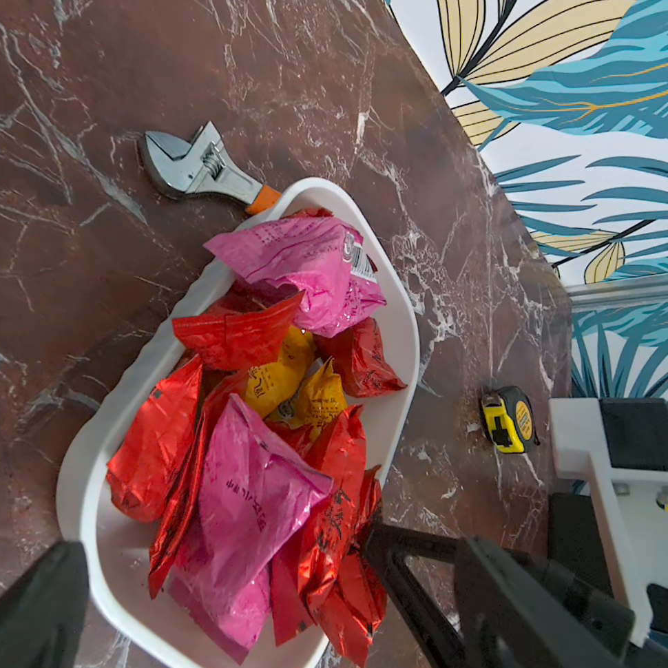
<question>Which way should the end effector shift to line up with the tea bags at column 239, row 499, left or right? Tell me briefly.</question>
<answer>Should be left.</answer>
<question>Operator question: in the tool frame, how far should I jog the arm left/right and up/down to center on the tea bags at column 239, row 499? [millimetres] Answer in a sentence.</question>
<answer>It's 12 mm to the left and 65 mm down.</answer>
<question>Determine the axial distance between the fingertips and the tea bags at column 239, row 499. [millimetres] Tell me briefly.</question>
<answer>The tea bags at column 239, row 499: 69 mm.</answer>
